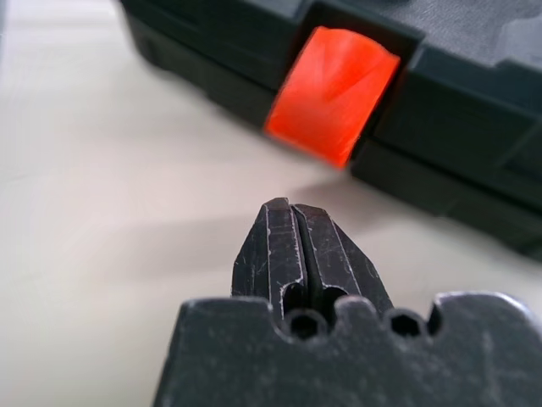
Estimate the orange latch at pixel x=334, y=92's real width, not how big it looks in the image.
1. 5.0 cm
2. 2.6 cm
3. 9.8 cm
2
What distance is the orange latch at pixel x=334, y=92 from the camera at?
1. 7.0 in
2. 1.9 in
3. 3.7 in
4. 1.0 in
3
